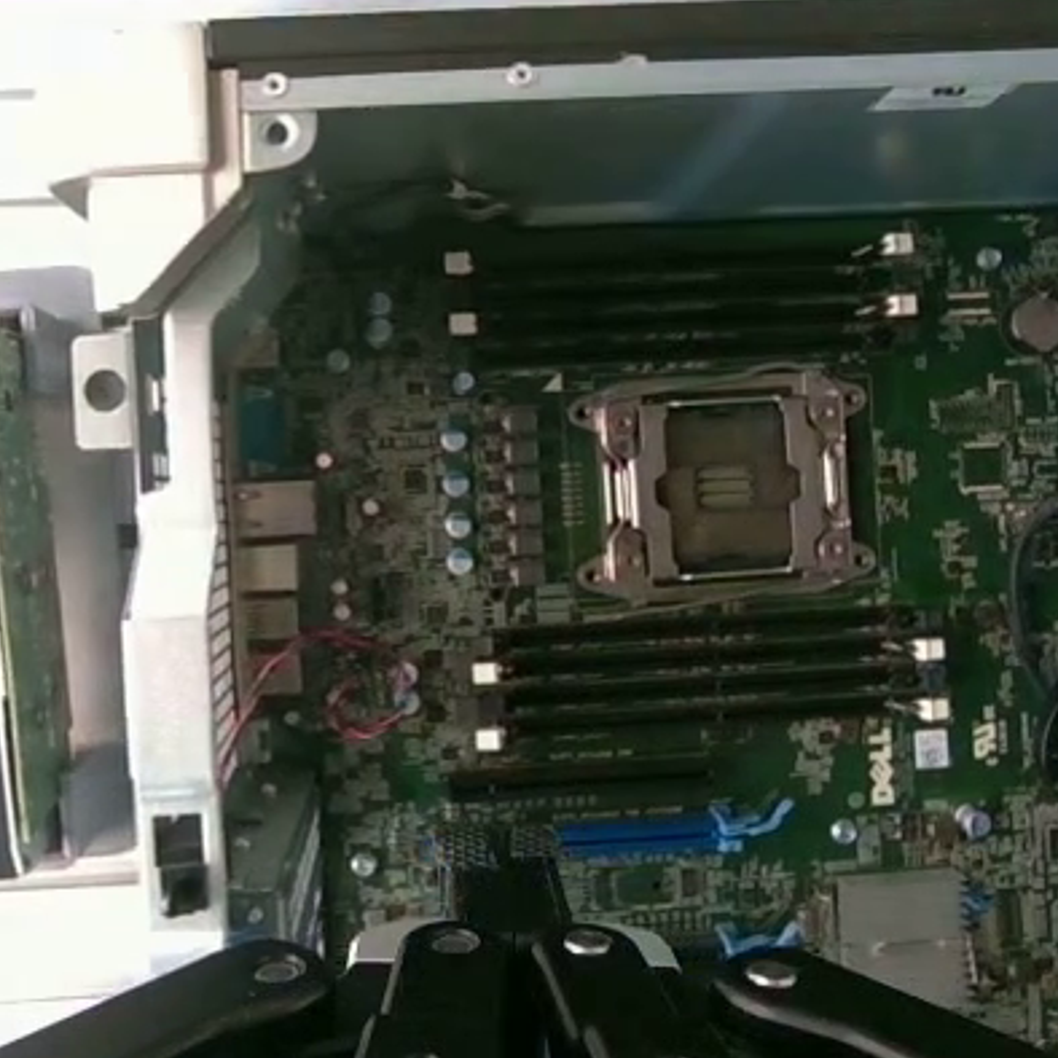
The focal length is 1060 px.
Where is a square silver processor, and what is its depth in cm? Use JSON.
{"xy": [723, 471], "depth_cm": 36.0}
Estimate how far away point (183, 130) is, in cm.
21.0
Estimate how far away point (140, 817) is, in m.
0.209
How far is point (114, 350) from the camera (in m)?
0.226
